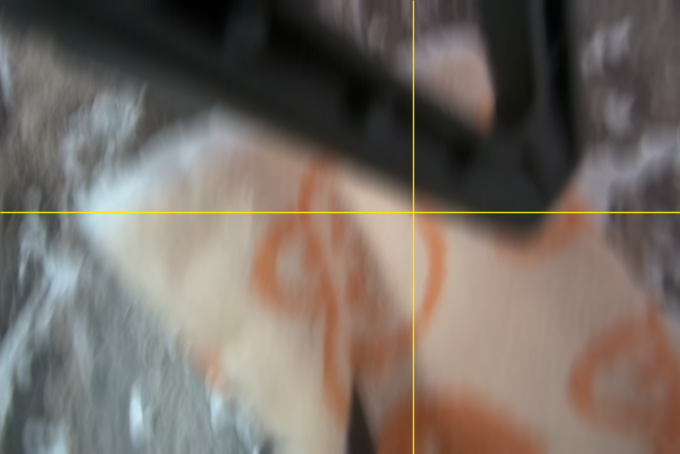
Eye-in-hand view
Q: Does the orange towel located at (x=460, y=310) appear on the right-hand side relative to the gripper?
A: Yes.
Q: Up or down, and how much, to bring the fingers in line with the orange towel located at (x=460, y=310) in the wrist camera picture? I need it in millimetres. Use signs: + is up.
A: +13
